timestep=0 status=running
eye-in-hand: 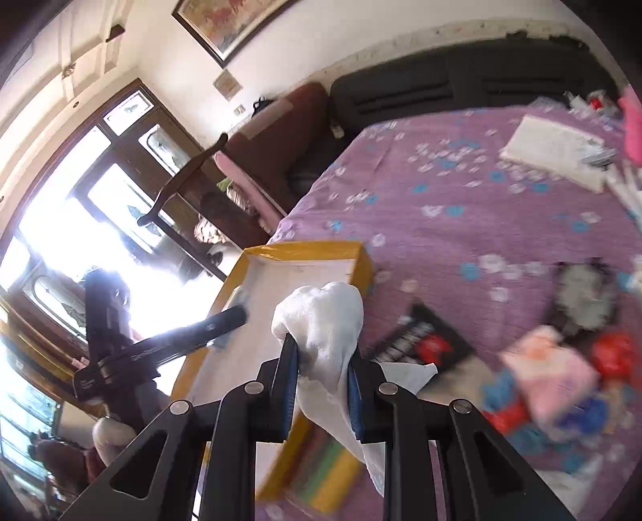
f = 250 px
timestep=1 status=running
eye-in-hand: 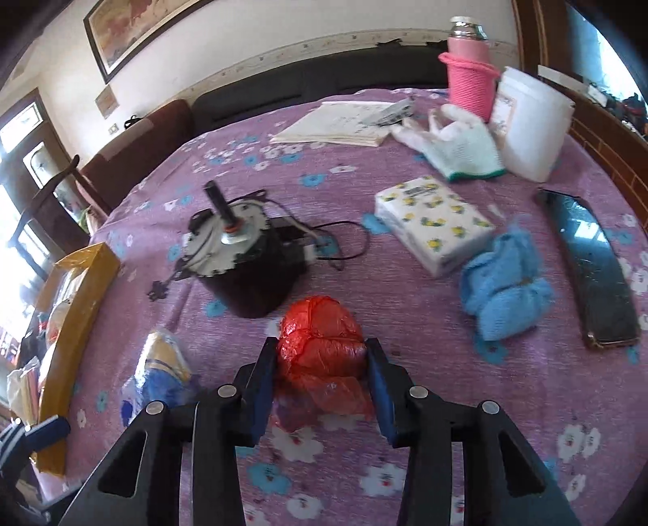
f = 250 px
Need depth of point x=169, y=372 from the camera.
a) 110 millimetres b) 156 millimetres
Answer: a
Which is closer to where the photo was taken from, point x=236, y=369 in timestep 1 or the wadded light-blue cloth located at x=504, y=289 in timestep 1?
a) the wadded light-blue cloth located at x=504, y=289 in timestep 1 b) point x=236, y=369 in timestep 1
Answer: a
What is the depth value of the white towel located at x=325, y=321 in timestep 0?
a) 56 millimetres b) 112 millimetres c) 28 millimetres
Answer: b
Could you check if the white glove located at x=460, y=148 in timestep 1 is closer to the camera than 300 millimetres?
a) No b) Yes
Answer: b
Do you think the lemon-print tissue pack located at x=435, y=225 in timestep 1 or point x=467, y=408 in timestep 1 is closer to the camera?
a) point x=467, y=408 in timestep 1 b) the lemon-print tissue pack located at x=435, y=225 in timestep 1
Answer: a
